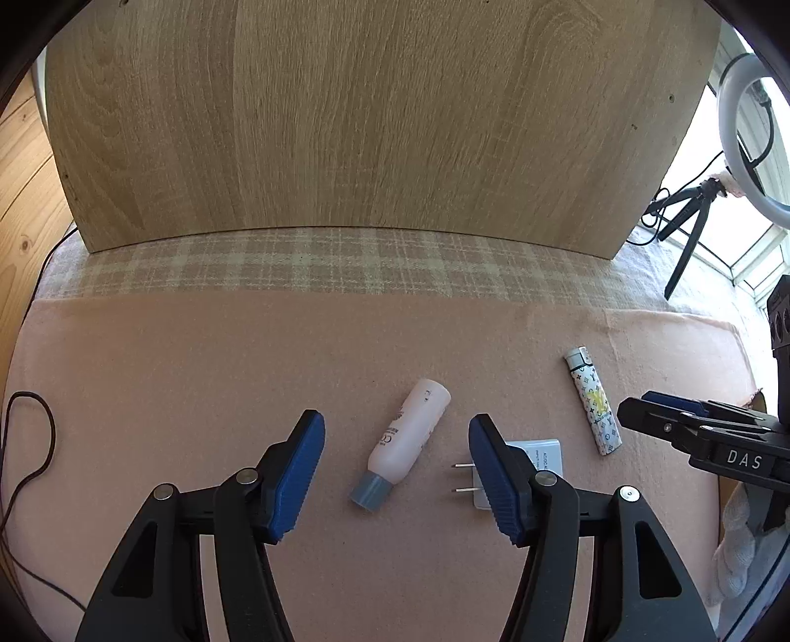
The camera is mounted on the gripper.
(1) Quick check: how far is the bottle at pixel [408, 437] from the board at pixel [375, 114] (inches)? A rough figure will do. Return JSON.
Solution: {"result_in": 7}
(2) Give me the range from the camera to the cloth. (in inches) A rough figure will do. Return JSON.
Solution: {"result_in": 8}
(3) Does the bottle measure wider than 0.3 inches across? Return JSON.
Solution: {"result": true}
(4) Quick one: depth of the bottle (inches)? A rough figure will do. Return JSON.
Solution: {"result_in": 5}
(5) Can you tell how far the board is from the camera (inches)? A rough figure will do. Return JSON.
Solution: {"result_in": 6}
